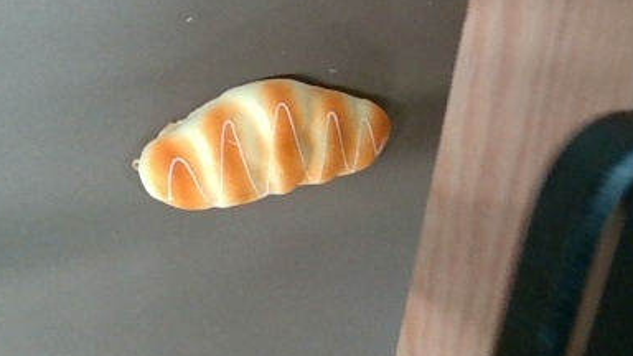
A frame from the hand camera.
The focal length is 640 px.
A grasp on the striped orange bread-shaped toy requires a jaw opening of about 59 mm.
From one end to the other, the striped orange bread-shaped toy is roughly 131 mm.
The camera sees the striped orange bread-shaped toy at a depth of 320 mm.
